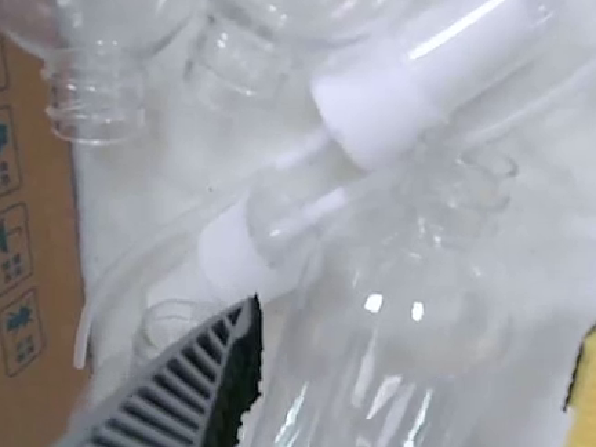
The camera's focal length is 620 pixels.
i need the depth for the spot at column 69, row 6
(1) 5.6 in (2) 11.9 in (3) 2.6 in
1

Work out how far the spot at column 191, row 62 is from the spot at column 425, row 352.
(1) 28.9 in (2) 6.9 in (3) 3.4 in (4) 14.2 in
3

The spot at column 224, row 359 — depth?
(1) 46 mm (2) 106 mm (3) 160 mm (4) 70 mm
2

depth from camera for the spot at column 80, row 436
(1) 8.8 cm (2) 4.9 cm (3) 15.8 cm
1

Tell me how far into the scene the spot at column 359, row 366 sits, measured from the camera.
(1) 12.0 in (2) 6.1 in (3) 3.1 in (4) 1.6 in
2

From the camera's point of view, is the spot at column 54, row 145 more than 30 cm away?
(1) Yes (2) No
2

